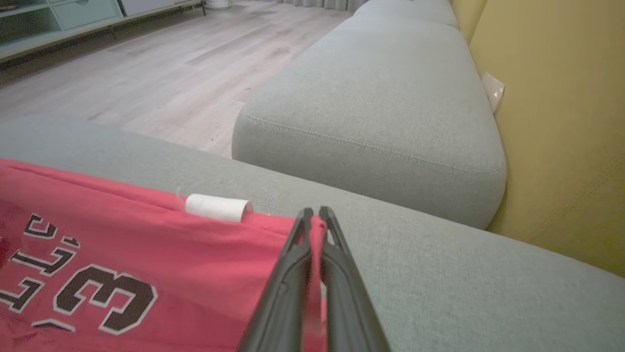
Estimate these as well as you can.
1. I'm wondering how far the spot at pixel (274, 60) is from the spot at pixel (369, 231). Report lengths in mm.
1705 mm
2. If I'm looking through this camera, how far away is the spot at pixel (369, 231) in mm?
258 mm
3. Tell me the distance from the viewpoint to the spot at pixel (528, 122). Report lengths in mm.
436 mm
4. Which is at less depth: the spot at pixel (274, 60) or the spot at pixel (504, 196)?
the spot at pixel (504, 196)
